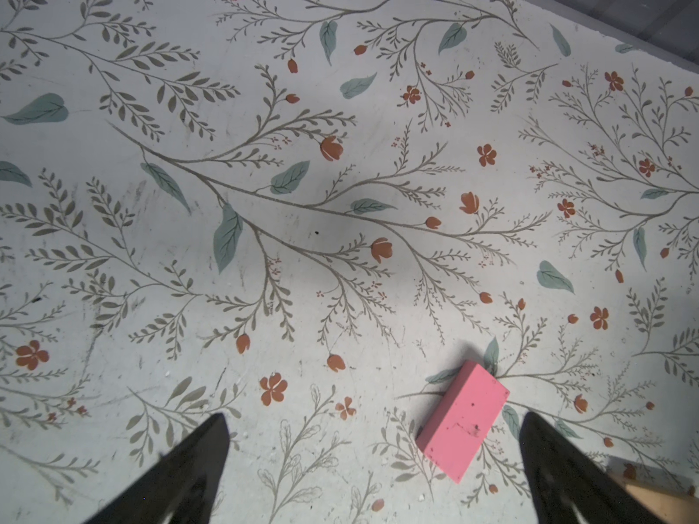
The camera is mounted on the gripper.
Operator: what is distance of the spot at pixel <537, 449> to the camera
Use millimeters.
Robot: 80 mm
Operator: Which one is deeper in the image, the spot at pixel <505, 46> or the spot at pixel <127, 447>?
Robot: The spot at pixel <505, 46>
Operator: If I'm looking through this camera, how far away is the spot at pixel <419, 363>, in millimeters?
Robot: 191 mm
